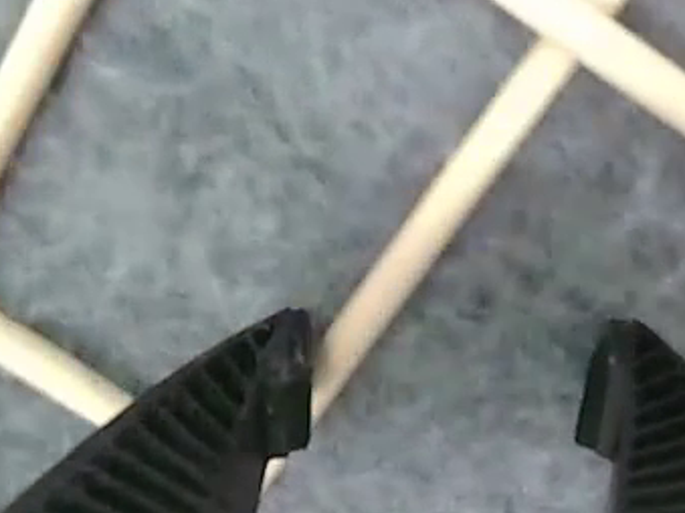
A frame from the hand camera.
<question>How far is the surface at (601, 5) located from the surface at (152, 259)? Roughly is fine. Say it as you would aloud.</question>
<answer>Sixty-five millimetres</answer>
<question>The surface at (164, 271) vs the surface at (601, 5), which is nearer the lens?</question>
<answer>The surface at (601, 5)</answer>
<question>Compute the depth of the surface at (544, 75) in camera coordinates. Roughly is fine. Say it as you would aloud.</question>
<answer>One hundred six millimetres</answer>
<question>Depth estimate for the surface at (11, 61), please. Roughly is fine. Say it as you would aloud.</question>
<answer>One hundred nine millimetres</answer>
